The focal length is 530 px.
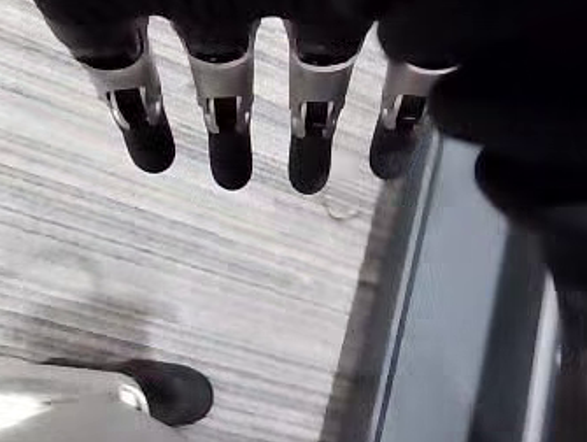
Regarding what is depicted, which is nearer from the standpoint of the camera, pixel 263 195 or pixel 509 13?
pixel 509 13

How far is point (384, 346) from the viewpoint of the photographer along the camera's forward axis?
59.5 cm

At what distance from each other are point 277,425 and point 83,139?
38.7cm

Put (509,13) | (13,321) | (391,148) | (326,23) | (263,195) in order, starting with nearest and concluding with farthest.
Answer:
(509,13) < (326,23) < (391,148) < (13,321) < (263,195)

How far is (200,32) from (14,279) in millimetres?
533

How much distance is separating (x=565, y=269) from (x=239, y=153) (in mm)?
115

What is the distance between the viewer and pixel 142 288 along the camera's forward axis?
588 mm

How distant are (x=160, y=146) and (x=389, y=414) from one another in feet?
1.467

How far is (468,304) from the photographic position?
0.564 meters

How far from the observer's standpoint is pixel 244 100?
157mm

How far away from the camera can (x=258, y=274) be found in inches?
24.89

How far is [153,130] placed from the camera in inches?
6.10

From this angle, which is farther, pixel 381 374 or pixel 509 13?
pixel 381 374

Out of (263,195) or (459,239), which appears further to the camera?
(263,195)

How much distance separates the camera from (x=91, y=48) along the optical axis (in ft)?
0.354

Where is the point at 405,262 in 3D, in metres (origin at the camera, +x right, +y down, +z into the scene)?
(0.130, 0.048, 0.616)

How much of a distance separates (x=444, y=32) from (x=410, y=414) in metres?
0.507

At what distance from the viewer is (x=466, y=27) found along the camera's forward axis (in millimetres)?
65

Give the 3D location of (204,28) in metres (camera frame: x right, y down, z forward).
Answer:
(-0.015, -0.032, 0.099)

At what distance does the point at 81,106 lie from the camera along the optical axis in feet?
2.018

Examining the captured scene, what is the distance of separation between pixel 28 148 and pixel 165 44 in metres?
0.198

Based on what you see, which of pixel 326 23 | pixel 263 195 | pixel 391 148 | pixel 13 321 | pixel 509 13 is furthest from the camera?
pixel 263 195

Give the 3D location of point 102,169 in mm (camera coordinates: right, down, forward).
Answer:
(-210, -55, 605)
